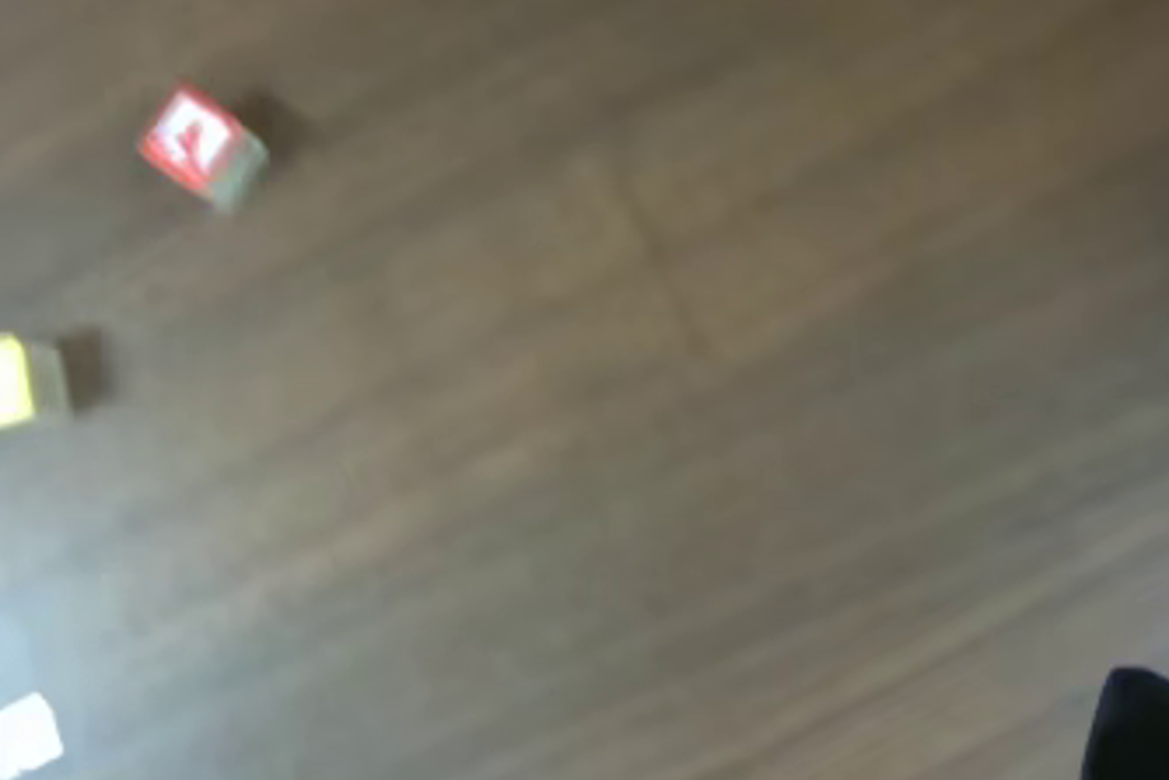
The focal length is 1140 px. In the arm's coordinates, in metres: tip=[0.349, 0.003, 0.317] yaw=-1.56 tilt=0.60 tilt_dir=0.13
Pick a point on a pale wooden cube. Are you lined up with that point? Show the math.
Pale wooden cube: pixel (1, 372)
Where the gripper would land if lowered straight down: (616, 546)
Gap right in the picture: about -0.227 m
Gap up in the picture: about 0.061 m
Picture right, in the arm's axes = (cos(yaw), sin(yaw)) = (cos(-1.56), sin(-1.56)) = (0.011, -1.000)
Picture up, in the arm's axes = (-sin(yaw), cos(yaw)) = (1.000, 0.011)
Move = gap right * picture right + gap up * picture up = -0.227 * (0.011, -1.000) + 0.061 * (1.000, 0.011) = (0.059, 0.228) m
New position = tip + move = (0.349, 0.003) + (0.059, 0.228) = (0.408, 0.231) m
Length of the move = sqrt(0.059^2 + 0.228^2) = 0.236 m
Lined up (within 0.02 m)? 0.236 >= 0.02, so no
